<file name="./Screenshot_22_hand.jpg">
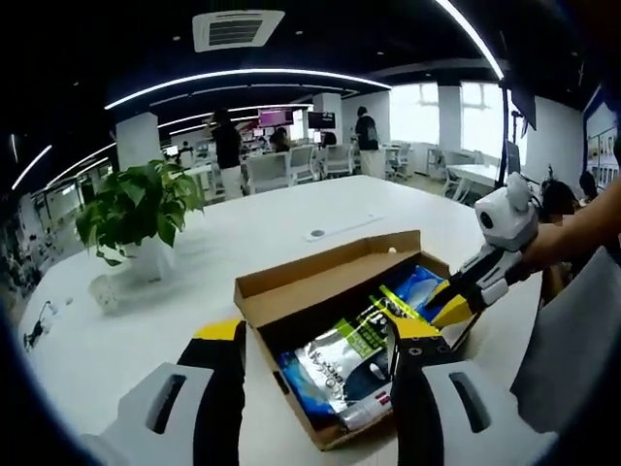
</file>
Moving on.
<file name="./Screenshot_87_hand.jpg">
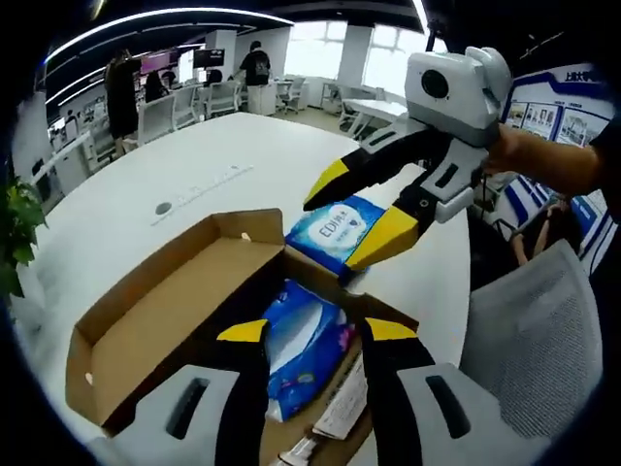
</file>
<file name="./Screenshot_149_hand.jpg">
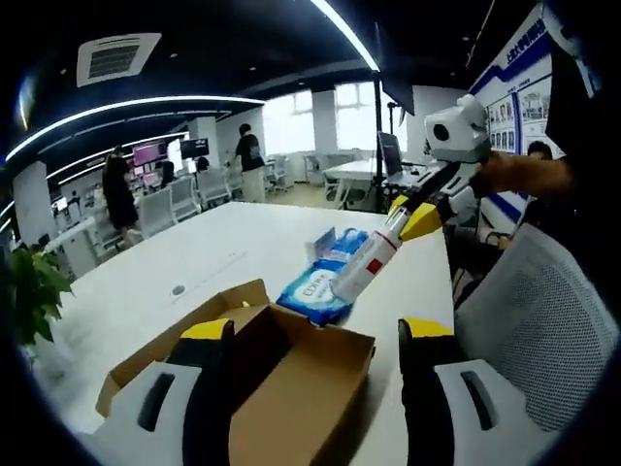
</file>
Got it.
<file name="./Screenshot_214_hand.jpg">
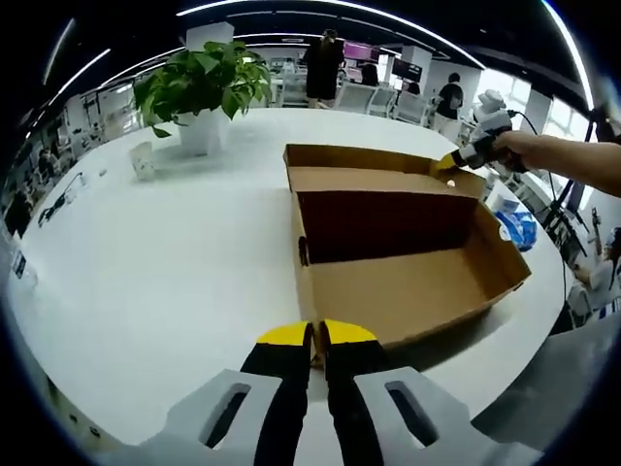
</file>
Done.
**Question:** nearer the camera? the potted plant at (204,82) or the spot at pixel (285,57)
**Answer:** potted plant at (204,82)

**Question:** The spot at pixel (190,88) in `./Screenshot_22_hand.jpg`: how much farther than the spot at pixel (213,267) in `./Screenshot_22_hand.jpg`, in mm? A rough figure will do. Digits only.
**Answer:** 2810

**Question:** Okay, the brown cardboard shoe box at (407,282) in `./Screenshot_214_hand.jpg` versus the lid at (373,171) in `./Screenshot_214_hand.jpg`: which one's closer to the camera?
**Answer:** brown cardboard shoe box

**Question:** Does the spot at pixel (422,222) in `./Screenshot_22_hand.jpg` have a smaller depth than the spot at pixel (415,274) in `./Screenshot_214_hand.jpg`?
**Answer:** no

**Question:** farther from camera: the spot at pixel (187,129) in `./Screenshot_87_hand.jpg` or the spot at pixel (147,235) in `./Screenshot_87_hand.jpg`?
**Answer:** spot at pixel (187,129) in `./Screenshot_87_hand.jpg`

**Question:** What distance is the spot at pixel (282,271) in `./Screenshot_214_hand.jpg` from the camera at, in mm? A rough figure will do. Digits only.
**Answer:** 242

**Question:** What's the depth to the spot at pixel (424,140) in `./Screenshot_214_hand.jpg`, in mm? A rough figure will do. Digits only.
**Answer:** 782

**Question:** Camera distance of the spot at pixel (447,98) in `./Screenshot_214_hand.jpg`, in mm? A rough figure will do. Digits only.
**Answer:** 2348

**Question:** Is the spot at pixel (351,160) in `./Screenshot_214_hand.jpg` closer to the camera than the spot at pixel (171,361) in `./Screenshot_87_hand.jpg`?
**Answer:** no

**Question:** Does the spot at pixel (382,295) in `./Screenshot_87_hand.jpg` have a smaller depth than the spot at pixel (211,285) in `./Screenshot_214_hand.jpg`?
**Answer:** no

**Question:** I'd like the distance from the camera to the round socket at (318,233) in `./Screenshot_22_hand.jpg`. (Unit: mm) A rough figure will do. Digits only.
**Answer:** 598

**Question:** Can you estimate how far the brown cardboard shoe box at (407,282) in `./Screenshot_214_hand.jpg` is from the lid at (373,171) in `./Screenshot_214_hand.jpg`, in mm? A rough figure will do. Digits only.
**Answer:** 208

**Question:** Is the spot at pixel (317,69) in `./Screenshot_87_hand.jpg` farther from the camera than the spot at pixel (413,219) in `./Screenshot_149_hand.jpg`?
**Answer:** yes

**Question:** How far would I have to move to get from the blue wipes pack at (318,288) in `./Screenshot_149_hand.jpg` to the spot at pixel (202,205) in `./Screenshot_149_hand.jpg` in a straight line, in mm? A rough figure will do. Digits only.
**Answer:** 3178

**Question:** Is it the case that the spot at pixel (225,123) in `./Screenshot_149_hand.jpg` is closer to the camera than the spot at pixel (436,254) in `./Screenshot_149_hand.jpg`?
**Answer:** no

